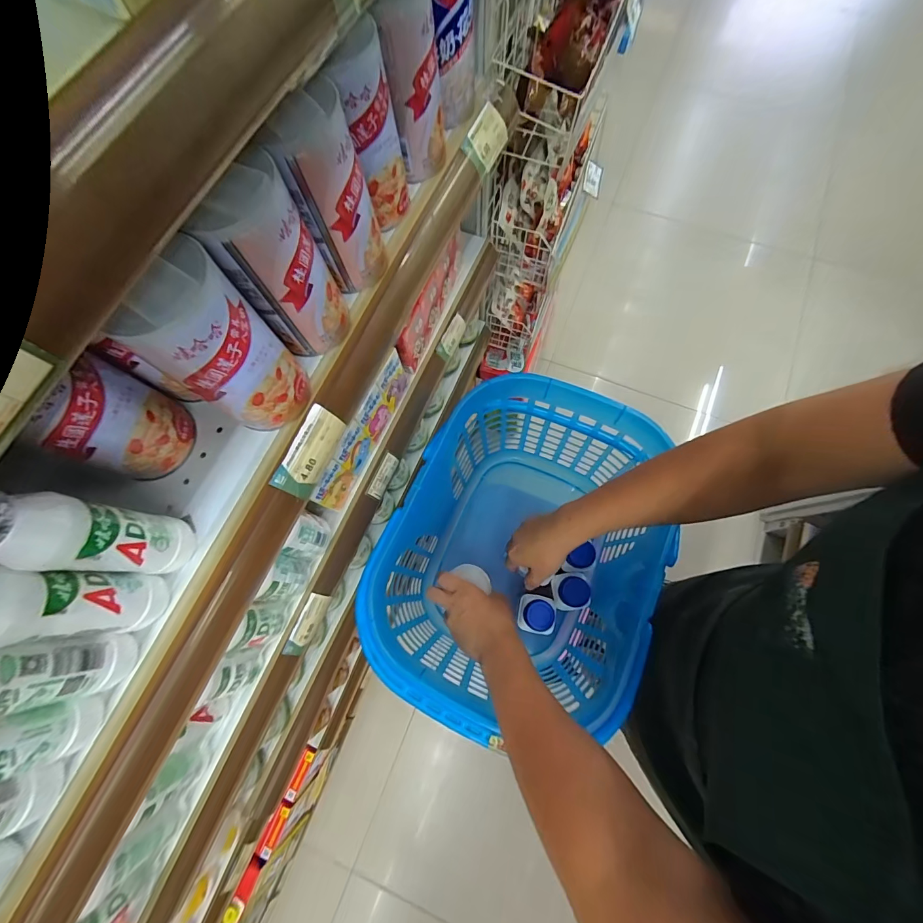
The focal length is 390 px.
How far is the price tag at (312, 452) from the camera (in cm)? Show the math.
Edges: (332, 413), (287, 493)
Physical span ≈ 7.3 cm
Span in the image = √((332 - 287)² + (493 - 413)²) = 92 px
Depth = focal length · physical span / span in the image = 390 · 7.3 / 92 = 30.9 cm
